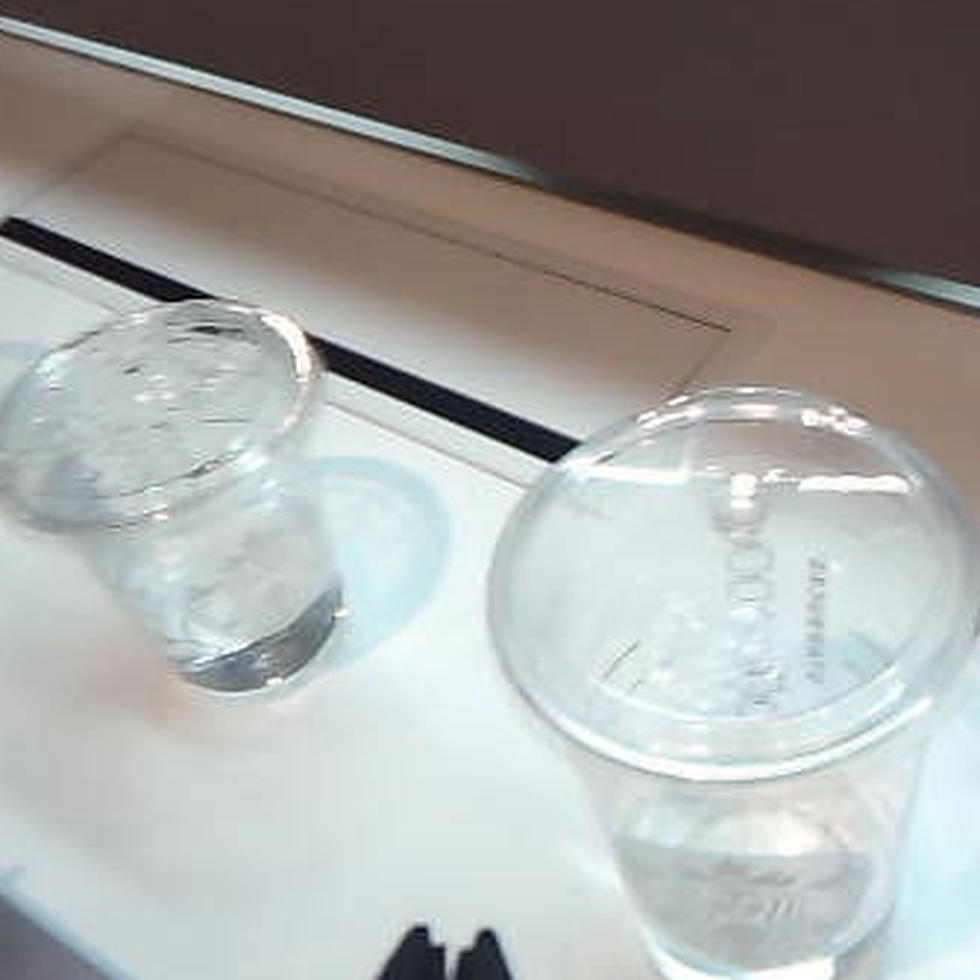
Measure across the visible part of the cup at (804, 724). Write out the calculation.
Actual span ≈ 12.2 cm
Edge pixels: (645, 414), (893, 896)
Apparent span = √((893 − 645)² + (896 − 414)²) = 542 px
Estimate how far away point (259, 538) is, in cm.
38.8
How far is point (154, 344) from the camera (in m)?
0.394
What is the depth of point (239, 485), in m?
0.362
